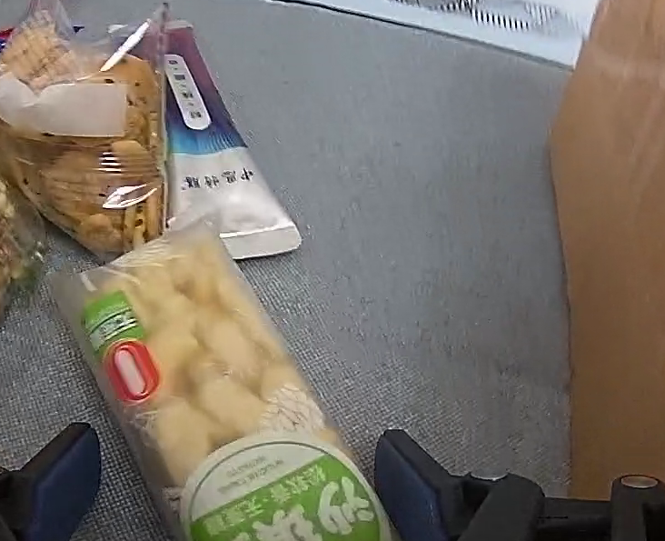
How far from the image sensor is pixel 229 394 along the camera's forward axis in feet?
0.474

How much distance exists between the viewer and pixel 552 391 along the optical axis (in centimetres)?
19.2

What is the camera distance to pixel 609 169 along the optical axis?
199mm

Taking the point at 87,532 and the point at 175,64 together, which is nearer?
the point at 87,532

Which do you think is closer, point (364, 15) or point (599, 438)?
point (599, 438)

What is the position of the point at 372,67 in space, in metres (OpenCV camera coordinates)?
(0.020, -0.093, 0.305)

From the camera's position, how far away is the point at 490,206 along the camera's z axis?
246mm

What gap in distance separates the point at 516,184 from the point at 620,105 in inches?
2.67

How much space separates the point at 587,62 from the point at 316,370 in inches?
6.21

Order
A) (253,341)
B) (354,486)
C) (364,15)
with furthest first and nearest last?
(364,15), (253,341), (354,486)

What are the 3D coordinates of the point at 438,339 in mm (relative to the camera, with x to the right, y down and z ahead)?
(32, 20, 199)

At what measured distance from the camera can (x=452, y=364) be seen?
0.635 feet

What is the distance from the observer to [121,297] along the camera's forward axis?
15.5 centimetres

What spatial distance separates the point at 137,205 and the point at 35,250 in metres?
0.032

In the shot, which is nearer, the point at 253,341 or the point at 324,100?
the point at 253,341

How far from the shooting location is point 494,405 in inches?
7.32

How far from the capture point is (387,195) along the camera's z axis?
0.242 m

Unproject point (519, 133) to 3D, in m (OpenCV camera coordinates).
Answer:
(0.082, -0.059, 0.284)

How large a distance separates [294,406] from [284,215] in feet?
0.283

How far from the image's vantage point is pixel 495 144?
0.903 feet

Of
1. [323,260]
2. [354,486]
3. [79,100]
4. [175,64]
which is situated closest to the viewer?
[354,486]

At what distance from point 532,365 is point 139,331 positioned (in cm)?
11.6

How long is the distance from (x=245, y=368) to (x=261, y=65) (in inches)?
7.26
